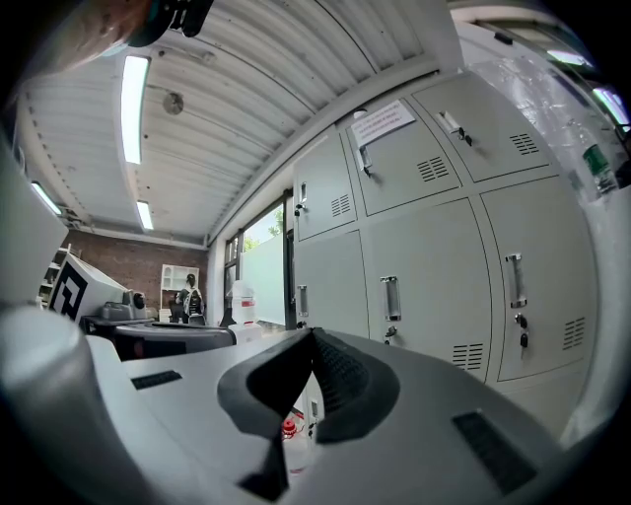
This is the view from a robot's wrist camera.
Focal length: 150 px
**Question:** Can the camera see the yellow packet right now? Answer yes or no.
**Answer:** no

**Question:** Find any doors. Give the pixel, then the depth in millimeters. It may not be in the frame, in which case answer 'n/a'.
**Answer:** x=424, y=287, 284 mm

